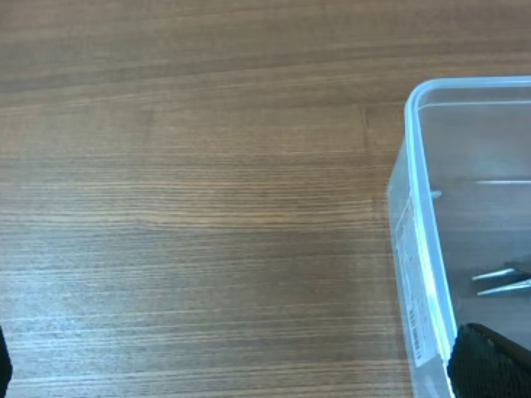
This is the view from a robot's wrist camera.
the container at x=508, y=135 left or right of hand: right
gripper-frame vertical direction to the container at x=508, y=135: down
